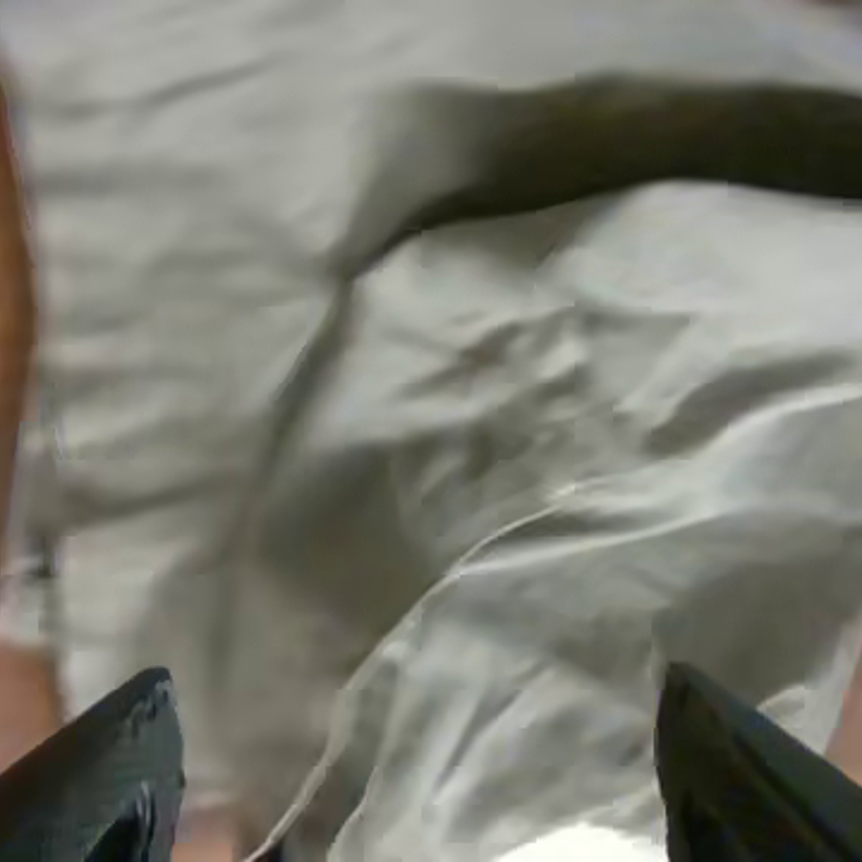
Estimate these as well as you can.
How far is the cloth @ <470, 432> displaced sideways from the gripper fingers?
Answer: 1.5 centimetres to the right
If we only count the gripper's forward direction, how far is the cloth @ <470, 432> from the fingertips?
Answer: about 14.1 centimetres
